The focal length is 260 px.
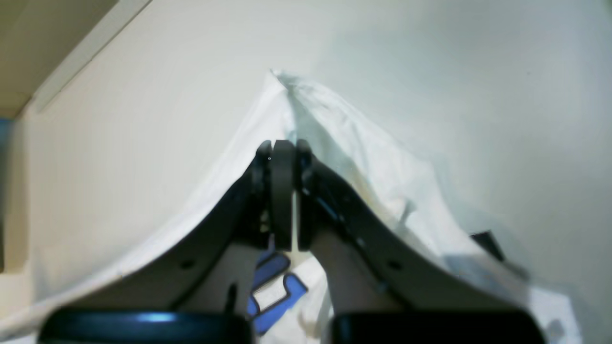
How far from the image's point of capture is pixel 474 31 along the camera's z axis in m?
0.214

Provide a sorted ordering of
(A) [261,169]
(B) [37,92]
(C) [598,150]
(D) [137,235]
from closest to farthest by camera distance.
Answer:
(A) [261,169] < (C) [598,150] < (D) [137,235] < (B) [37,92]

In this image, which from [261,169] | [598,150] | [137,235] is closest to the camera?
[261,169]

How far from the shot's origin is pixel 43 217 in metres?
0.407

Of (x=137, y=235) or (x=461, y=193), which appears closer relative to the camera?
(x=461, y=193)

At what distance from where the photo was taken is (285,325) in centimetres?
22.8

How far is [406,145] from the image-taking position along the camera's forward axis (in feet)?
0.709

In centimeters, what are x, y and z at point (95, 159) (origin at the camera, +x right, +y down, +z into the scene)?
(-30.6, -1.8, 37.8)

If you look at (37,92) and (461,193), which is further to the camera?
(37,92)

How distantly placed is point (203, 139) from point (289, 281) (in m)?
0.187

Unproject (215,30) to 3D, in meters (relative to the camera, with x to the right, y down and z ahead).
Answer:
(-0.114, -0.177, 0.326)

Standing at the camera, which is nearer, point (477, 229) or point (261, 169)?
point (261, 169)

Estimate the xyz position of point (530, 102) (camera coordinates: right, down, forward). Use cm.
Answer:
(16.5, -5.2, 19.1)

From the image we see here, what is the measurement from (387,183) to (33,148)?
1.956 feet

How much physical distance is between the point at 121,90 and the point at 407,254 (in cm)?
45.6

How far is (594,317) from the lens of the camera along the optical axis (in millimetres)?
157

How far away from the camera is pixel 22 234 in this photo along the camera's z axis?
16.73 inches

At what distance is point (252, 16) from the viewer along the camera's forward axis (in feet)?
1.004

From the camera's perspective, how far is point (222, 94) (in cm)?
30.6

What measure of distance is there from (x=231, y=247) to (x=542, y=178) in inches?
8.50

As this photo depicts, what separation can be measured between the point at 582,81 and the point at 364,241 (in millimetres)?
230

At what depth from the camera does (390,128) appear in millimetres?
226
